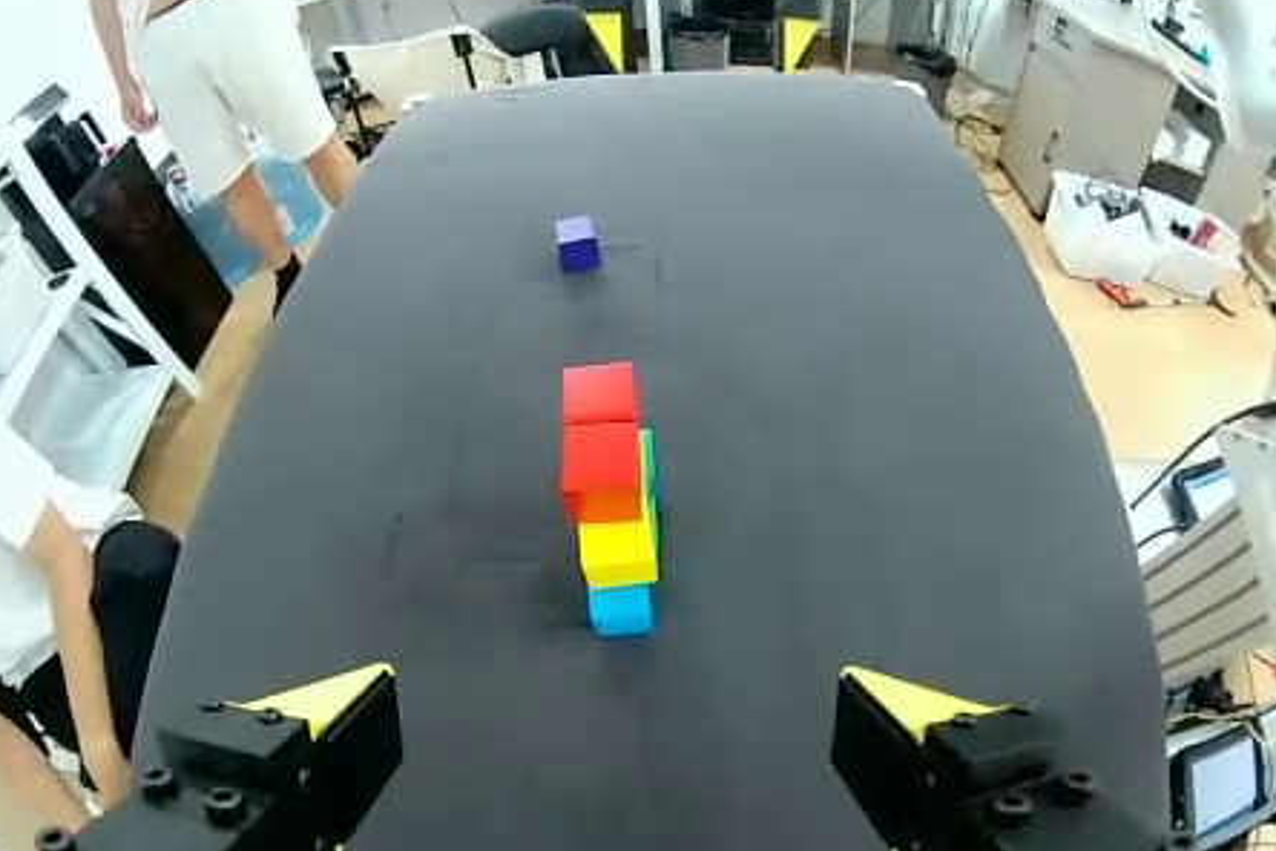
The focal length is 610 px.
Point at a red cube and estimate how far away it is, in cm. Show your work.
Location: (596, 392)
Edges: (565, 395), (637, 391)
Apparent size = √((637 − 565)² + (395 − 391)²) = 72 px
Actual size ≈ 3.0 cm
Distance = focal length × actual size / apparent size = 610 × 3.0 / 72 = 25.4 cm
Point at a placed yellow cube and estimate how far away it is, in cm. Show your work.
Location: (616, 550)
Edges: (583, 554), (656, 544)
Apparent size = √((656 − 583)² + (554 − 544)²) = 74 px
Actual size ≈ 3.1 cm
Distance = focal length × actual size / apparent size = 610 × 3.1 / 74 = 25.6 cm
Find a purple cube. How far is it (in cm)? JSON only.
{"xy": [576, 240], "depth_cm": 44.8}
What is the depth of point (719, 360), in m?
0.407
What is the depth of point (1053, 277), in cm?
143.4
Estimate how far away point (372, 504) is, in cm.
37.2
